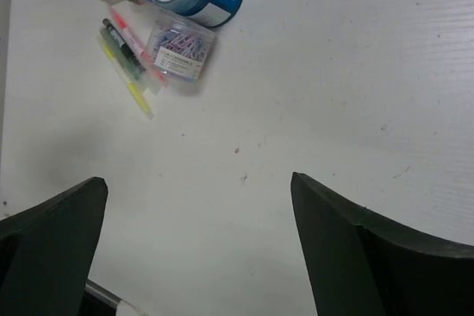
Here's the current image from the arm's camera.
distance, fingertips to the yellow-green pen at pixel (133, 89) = 0.287m.
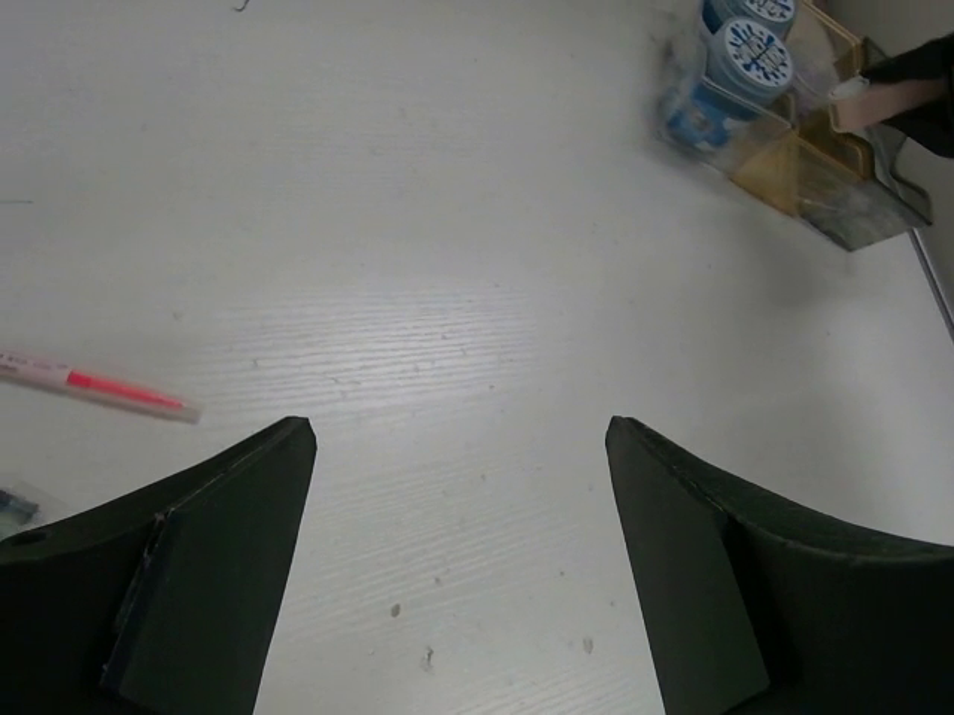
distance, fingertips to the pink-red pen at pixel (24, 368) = 0.206m.
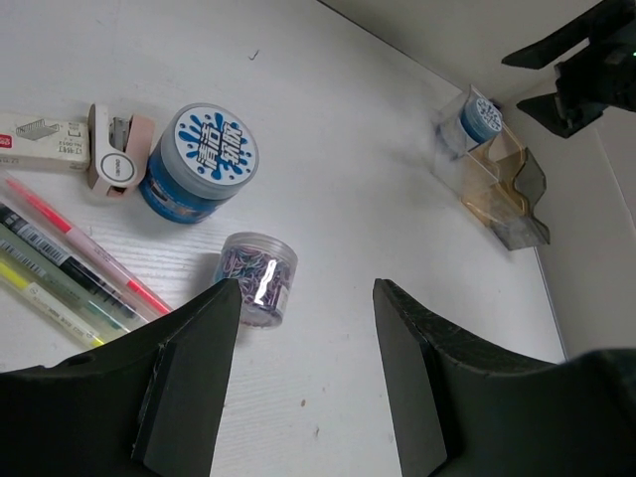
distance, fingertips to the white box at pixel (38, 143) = 0.208m.
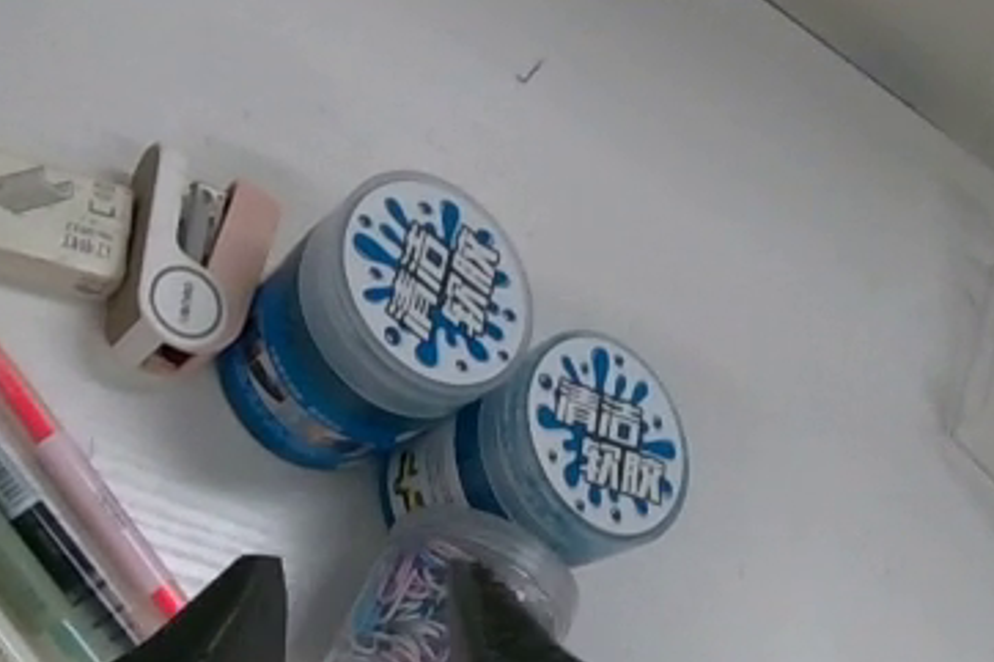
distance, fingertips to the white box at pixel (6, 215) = 0.178m.
